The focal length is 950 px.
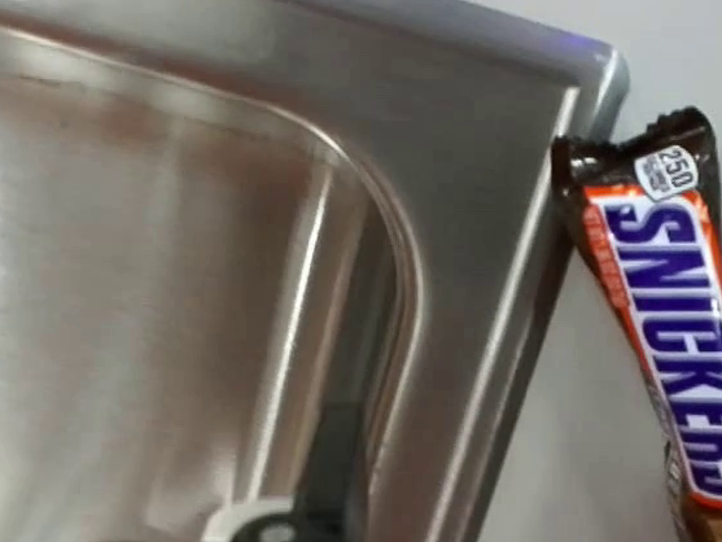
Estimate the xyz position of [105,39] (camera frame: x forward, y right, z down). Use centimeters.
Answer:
(22.7, -5.8, -5.3)

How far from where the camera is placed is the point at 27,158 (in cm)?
35.2

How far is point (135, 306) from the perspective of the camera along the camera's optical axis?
360 mm

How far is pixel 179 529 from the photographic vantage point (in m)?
0.379

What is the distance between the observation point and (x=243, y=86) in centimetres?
22.7

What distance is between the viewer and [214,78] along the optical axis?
0.227 meters

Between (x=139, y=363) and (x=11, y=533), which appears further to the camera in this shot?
(x=11, y=533)

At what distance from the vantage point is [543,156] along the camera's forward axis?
22.2 cm

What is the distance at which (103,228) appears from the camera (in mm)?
355

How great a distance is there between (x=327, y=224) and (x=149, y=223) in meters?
0.068

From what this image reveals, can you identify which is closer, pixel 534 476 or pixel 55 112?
pixel 534 476

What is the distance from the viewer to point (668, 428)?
0.214 m

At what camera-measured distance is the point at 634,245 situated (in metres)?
0.205

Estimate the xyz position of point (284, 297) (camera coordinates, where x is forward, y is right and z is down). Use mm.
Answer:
(345, -27, 10)

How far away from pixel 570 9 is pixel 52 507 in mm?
287

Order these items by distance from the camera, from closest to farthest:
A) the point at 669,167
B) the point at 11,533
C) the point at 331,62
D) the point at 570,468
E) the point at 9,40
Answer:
the point at 669,167 → the point at 331,62 → the point at 570,468 → the point at 9,40 → the point at 11,533

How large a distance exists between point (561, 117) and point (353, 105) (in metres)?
0.049

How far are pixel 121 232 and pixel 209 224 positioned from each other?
0.033 m

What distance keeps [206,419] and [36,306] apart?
0.248ft

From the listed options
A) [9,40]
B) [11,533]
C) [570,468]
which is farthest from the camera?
[11,533]

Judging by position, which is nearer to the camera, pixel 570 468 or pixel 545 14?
pixel 545 14

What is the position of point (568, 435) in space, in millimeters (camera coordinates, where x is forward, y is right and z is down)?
(246, 55, 44)

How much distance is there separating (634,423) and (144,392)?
0.652 feet
